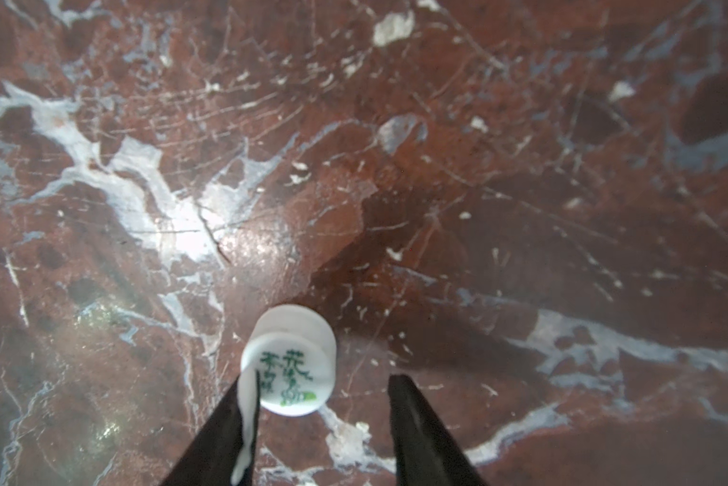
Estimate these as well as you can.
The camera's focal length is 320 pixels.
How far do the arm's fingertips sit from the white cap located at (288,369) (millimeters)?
about 12 mm
